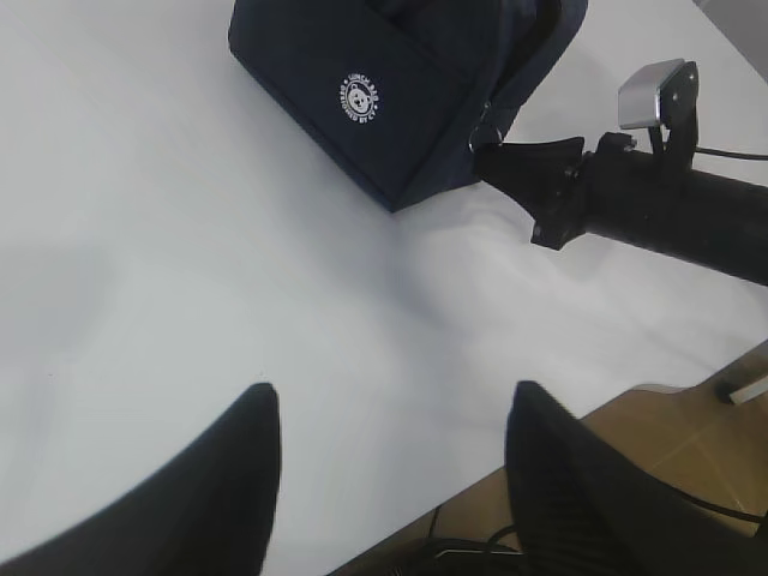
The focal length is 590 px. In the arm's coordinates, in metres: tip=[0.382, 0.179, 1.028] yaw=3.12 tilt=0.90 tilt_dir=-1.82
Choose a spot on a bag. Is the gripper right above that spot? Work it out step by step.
Bag: pixel (401, 87)
Going straight down, the gripper lands at: (259, 532)
Error right in the picture ≈ 0.049 m
Error up in the picture ≈ 0.250 m
Picture right, in the arm's axes = (cos(yaw), sin(yaw)) = (cos(3.12), sin(3.12)) = (-1.000, 0.022)
Picture up, in the arm's axes = (-sin(yaw), cos(yaw)) = (-0.022, -1.000)
Move = error right × picture right + error up × picture up = 0.049 × (-1.000, 0.022) + 0.250 × (-0.022, -1.000) = (-0.054, -0.249) m
Target = tip + move = (0.382, 0.179) + (-0.054, -0.249) = (0.328, -0.070) m
Length of the move = √((-0.054)² + (-0.249)²) = 0.255 m
Lined up (within 0.02 m)? 0.255 ≥ 0.02, so no
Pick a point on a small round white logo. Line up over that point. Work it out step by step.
Small round white logo: pixel (358, 95)
Going straight down, the gripper lands at: (259, 532)
Error right in the picture ≈ 0.027 m
Error up in the picture ≈ 0.267 m
Picture right, in the arm's axes = (cos(yaw), sin(yaw)) = (cos(3.12), sin(3.12)) = (-1.000, 0.022)
Picture up, in the arm's axes = (-sin(yaw), cos(yaw)) = (-0.022, -1.000)
Move = error right × picture right + error up × picture up = 0.027 × (-1.000, 0.022) + 0.267 × (-0.022, -1.000) = (-0.033, -0.266) m
Target = tip + move = (0.382, 0.179) + (-0.033, -0.266) = (0.349, -0.087) m
Length of the move = √((-0.033)² + (-0.266)²) = 0.268 m
Already lined up (within 0.02 m)? 0.268 ≥ 0.02, so no
